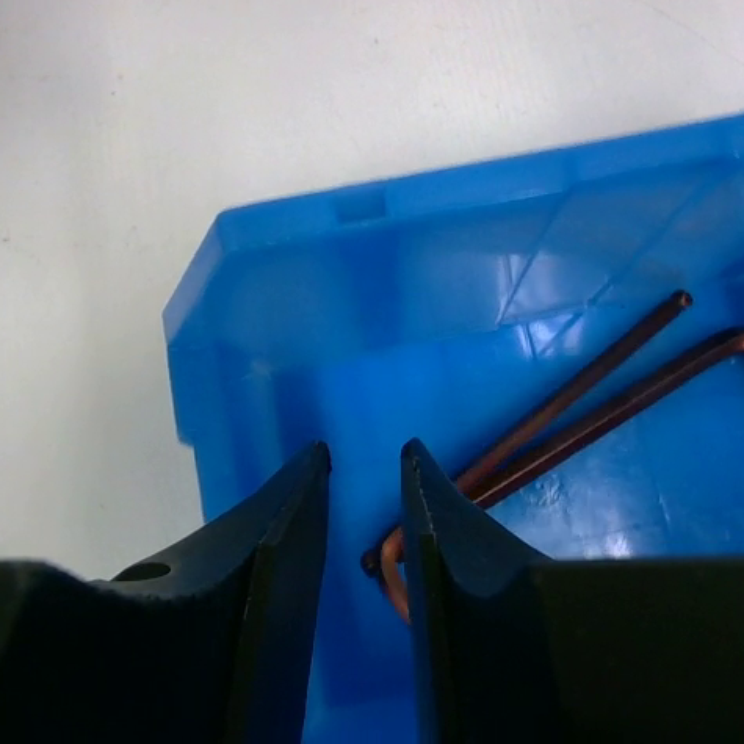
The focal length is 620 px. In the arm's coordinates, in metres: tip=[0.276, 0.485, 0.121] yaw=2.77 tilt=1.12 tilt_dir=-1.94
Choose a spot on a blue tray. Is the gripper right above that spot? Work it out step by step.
Blue tray: pixel (370, 317)
Spot straight below the gripper: (373, 480)
Offset right in the image ≈ 0.000 m
Offset up in the image ≈ 0.049 m
Image right, in the arm's axes = (cos(yaw), sin(yaw)) = (cos(2.77), sin(2.77)) = (-0.932, 0.363)
Image up, in the arm's axes = (-sin(yaw), cos(yaw)) = (-0.363, -0.932)
Move = offset right · image right + offset up · image up = 0.000 · (-0.932, 0.363) + 0.049 · (-0.363, -0.932) = (-0.018, -0.046) m
Goal = tip + move = (0.276, 0.485) + (-0.018, -0.046) = (0.258, 0.439) m
Length of the move = √((-0.018)² + (-0.046)²) = 0.049 m
Lined up (within 0.02 m)? 0.049 ≥ 0.02, so no
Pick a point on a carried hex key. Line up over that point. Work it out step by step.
Carried hex key: pixel (487, 489)
Spot straight below the gripper: (373, 480)
Offset right in the image ≈ 0.041 m
Offset up in the image ≈ -0.004 m
Image right, in the arm's axes = (cos(yaw), sin(yaw)) = (cos(2.77), sin(2.77)) = (-0.932, 0.363)
Image up, in the arm's axes = (-sin(yaw), cos(yaw)) = (-0.363, -0.932)
Move = offset right · image right + offset up · image up = 0.041 · (-0.932, 0.363) + (-0.004) · (-0.363, -0.932) = (-0.037, 0.019) m
Goal = tip + move = (0.276, 0.485) + (-0.037, 0.019) = (0.239, 0.504) m
Length of the move = √((-0.037)² + 0.019²) = 0.042 m
Lined up before moving (within 0.02 m)? 0.042 ≥ 0.02, so no
